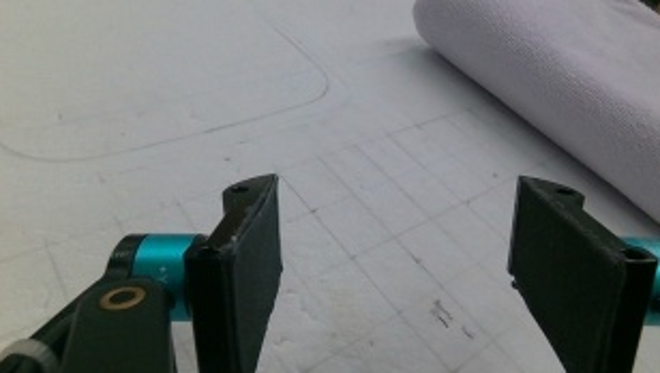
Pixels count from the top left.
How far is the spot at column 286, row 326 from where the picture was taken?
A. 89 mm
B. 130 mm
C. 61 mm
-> B.
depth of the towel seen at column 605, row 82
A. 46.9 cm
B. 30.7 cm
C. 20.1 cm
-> C.
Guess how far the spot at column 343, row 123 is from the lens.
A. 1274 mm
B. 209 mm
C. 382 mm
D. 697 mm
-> B.
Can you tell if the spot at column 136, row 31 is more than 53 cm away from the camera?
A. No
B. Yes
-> A.
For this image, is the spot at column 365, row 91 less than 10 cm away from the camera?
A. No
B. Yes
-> A.
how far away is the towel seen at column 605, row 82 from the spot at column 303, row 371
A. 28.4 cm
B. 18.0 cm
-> B.
